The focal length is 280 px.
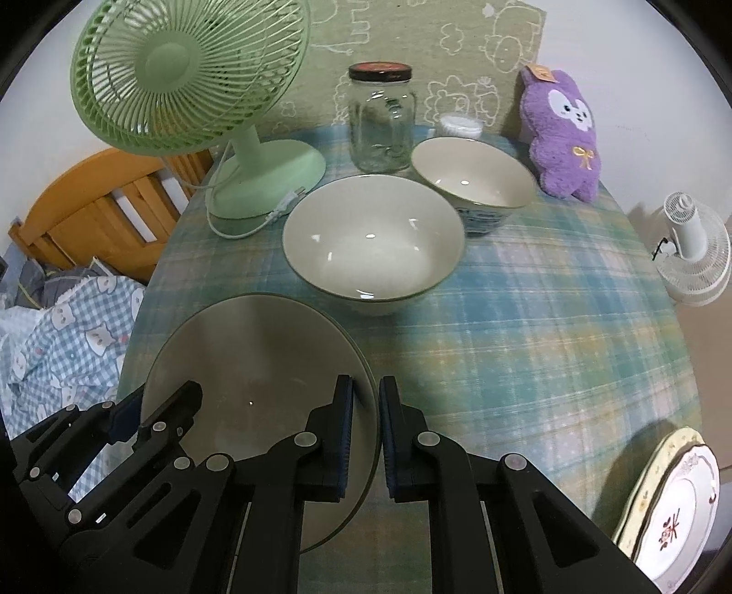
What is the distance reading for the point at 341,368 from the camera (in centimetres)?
12.7

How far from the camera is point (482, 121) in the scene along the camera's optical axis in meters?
0.358

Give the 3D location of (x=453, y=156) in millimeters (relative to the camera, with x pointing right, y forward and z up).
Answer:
(95, 257, 168)

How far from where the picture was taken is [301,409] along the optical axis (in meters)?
0.155

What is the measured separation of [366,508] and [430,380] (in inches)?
4.10

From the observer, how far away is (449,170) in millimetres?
261

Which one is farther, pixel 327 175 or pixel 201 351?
pixel 327 175

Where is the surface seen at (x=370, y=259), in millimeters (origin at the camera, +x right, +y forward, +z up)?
(5, 231, 44)

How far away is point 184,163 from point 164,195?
0.128 metres

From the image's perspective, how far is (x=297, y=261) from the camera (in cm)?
17.9

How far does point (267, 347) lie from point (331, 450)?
90 millimetres

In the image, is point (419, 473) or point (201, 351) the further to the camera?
point (201, 351)

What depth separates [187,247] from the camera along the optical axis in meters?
0.281

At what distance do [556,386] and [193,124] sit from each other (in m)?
0.370

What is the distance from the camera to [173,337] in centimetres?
12.5

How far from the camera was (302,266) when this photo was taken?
184 mm

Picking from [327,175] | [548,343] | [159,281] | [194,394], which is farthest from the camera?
[327,175]

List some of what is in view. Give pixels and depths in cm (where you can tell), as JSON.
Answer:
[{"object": "purple plush", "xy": [561, 133], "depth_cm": 25.2}, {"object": "blue-patterned bowl", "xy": [471, 178], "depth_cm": 26.4}, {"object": "white fan", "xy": [691, 247]}, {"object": "cream bowl", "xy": [373, 242], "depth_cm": 23.1}, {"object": "green desk fan", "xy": [256, 169], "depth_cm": 30.6}, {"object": "glass jar", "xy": [382, 124]}]
